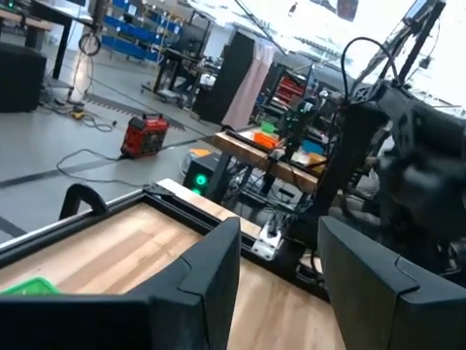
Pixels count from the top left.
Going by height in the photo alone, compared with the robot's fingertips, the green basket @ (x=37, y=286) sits lower.
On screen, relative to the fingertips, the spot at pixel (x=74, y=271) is lower.
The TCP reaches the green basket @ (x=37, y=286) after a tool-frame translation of 26.8 cm to the left, 19.1 cm down and 20.5 cm forward.
